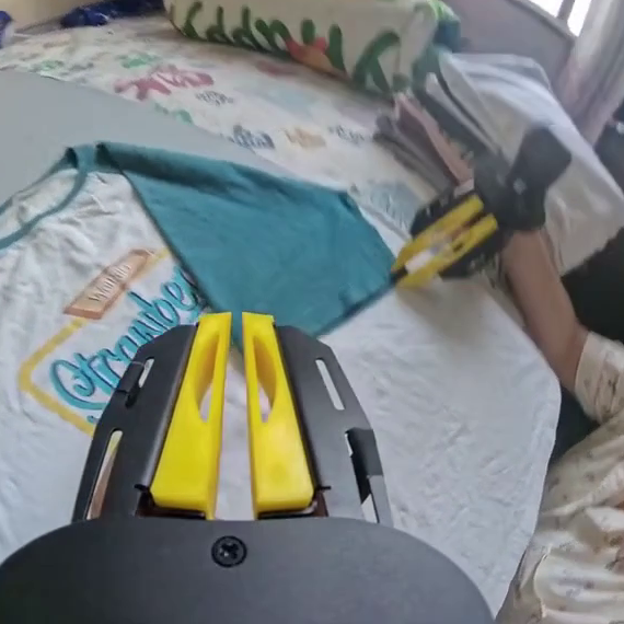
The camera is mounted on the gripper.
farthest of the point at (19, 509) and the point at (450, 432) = the point at (450, 432)
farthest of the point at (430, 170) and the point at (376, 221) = the point at (430, 170)
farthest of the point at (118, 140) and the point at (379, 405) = the point at (118, 140)
